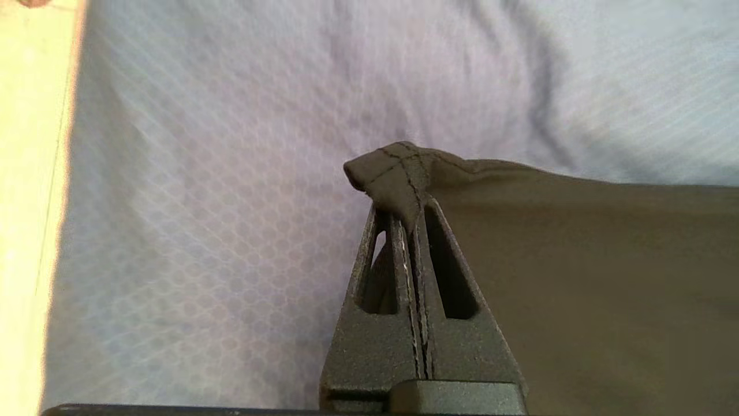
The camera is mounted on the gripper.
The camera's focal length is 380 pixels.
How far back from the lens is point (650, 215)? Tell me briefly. Estimated at 21.2 cm.
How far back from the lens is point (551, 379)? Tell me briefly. Estimated at 19.5 cm.
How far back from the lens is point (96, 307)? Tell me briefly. Estimated at 17.1 cm.
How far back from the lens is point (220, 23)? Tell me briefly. Estimated at 18.6 cm.
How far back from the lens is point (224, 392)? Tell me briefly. Estimated at 17.3 cm.
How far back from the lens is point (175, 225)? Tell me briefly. Estimated at 17.4 cm.
